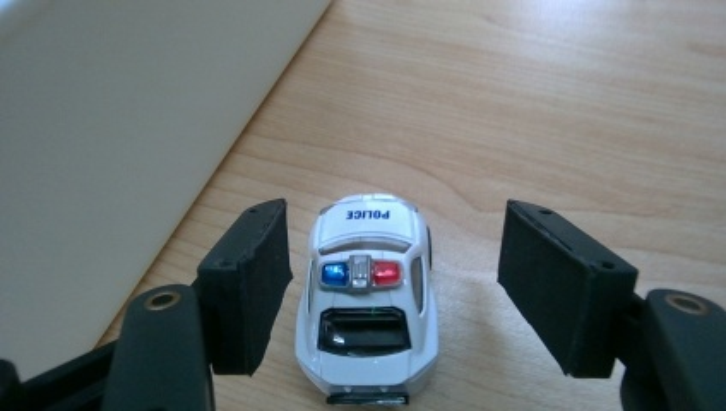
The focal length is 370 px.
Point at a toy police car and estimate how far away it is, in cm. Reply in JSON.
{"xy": [367, 336], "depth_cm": 10.4}
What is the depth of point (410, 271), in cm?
10.8
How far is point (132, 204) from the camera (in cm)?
12.4
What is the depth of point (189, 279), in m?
0.142
